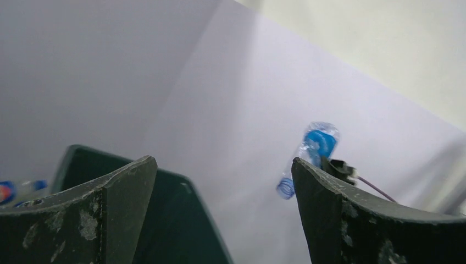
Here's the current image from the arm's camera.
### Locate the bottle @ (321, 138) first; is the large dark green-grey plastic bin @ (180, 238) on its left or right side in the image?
left

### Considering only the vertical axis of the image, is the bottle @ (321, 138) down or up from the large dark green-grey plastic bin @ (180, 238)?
up

